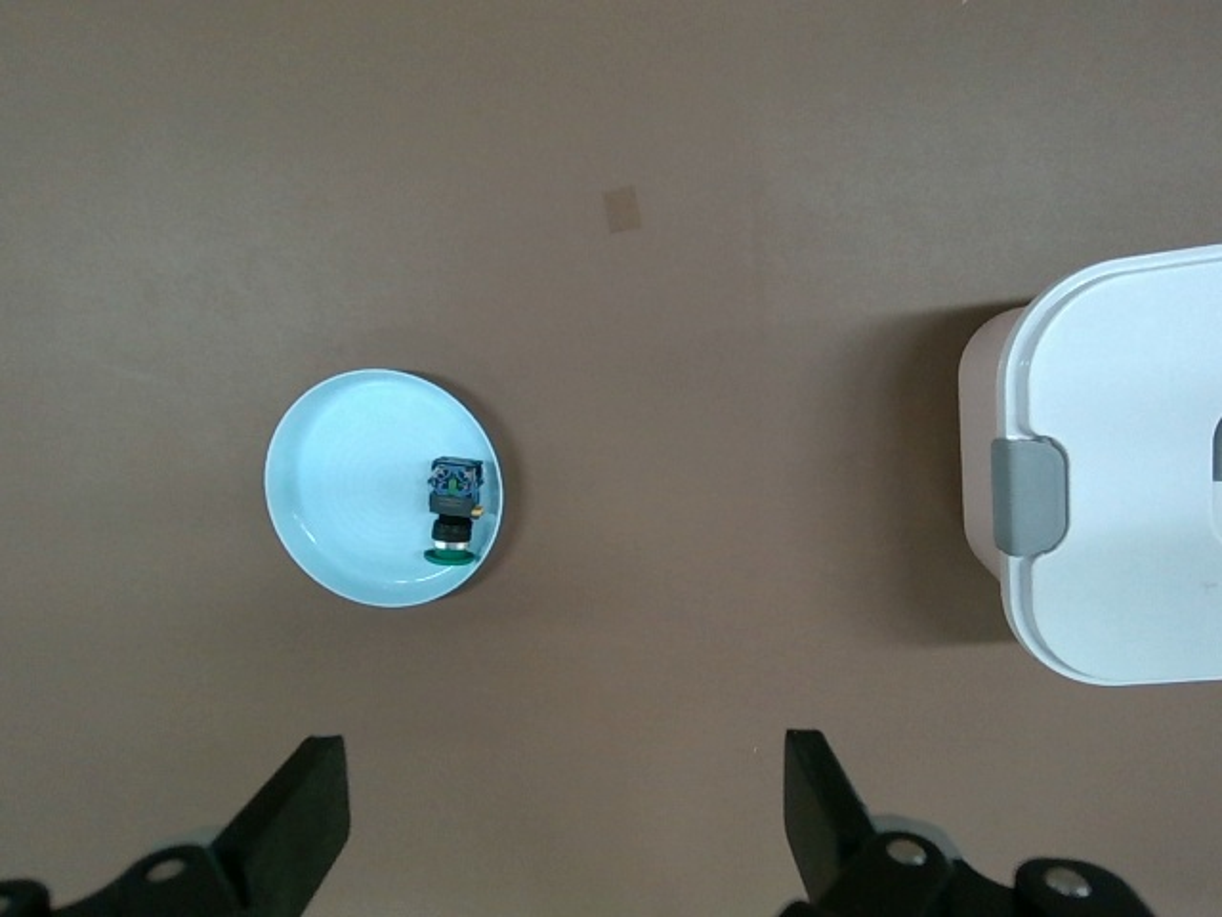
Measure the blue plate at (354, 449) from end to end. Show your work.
Actual size ~ 18.4 cm
Endpoints: (283, 421), (485, 555)
Apparent size = sqrt((485 - 283)**2 + (555 - 421)**2) = 242 px
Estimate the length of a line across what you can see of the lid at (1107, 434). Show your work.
Actual size ~ 22.7 cm
Endpoints: (1107, 264), (1107, 682)
Apparent size = 682 - 264 = 418 px
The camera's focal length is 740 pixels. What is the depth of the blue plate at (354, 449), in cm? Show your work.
Distance = focal length * actual size / apparent size = 740 * 18.4 / 242 = 56.3 cm
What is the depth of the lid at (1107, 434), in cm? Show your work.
Distance = focal length * actual size / apparent size = 740 * 22.7 / 418 = 40.2 cm
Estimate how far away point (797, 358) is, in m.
0.540
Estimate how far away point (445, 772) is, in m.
0.616
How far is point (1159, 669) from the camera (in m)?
0.405
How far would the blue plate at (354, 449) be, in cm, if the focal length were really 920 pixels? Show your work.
Distance = focal length * actual size / apparent size = 920 * 18.4 / 242 = 70.0 cm
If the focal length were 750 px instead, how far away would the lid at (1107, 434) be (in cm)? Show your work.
Distance = focal length * actual size / apparent size = 750 * 22.7 / 418 = 40.7 cm
